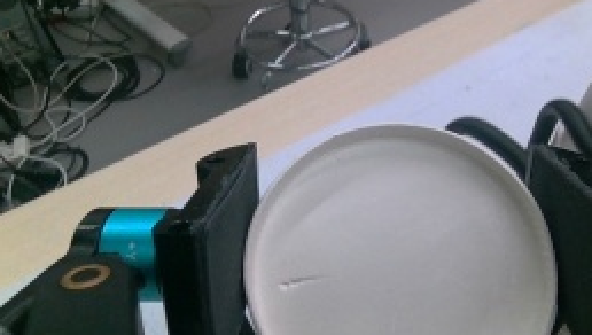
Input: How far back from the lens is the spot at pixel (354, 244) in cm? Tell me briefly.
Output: 8.7 centimeters or so.
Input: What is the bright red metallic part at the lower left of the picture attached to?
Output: It's turquoise, not red; it's attached to the black gripper
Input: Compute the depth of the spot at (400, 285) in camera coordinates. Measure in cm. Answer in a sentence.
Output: The spot at (400, 285) sits about 8.4 centimeters away.
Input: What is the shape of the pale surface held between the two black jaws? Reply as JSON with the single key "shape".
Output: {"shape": "round"}
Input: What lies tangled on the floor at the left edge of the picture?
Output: Cables
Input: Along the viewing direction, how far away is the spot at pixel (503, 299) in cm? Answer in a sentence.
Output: The depth is 8.1 centimeters.
